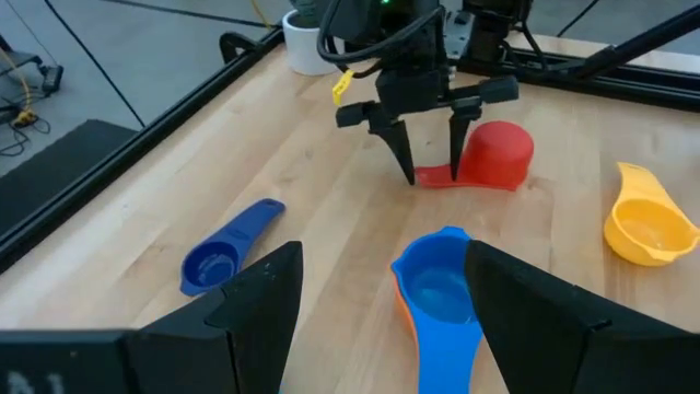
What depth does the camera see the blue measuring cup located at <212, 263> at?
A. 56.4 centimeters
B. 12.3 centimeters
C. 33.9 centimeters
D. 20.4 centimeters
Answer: C.
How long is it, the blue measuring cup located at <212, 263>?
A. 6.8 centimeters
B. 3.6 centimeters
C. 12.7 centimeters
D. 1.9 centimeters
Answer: C.
